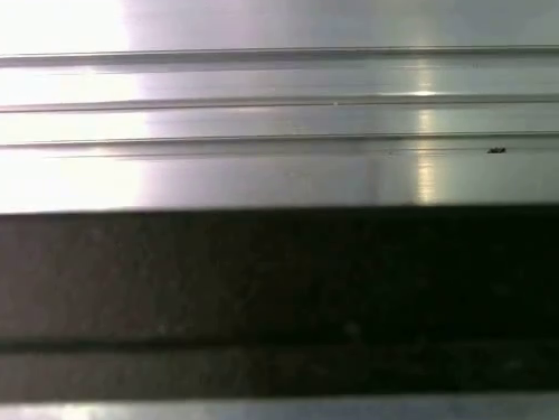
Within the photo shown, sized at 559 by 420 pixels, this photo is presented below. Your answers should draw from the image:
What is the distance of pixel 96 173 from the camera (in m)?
0.203

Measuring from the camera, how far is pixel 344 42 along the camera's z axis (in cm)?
20.7

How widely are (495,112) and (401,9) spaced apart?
0.215 ft

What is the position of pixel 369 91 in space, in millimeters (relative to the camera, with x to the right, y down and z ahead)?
(42, -55, 210)

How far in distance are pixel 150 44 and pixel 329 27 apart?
83mm

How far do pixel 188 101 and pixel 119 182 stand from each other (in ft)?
0.161

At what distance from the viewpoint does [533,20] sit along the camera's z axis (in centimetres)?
21.0

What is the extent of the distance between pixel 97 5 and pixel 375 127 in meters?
0.139

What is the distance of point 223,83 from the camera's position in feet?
0.680

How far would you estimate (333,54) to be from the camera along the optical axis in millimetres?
208

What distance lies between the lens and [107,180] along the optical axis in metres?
0.202

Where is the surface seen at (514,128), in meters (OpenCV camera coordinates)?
(0.111, -0.039, 0.211)

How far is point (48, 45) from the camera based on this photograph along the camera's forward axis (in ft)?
0.661

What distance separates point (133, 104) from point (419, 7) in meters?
0.140

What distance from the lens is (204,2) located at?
0.667ft

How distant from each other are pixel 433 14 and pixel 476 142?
0.207 ft

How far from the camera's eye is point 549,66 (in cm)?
21.2

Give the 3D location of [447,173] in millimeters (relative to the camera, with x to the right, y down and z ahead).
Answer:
(78, -17, 207)
